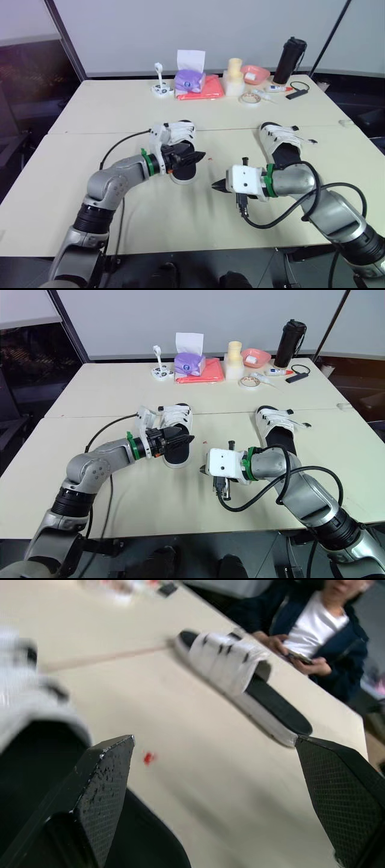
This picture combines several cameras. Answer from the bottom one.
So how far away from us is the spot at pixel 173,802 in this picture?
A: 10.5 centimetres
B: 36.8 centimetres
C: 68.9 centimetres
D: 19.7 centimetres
D
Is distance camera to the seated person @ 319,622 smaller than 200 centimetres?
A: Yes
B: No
A
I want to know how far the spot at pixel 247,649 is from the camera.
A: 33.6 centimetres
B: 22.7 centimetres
A
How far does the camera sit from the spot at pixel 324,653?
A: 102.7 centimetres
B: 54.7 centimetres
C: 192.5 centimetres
A
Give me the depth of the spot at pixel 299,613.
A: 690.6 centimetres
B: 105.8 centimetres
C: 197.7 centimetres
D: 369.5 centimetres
B
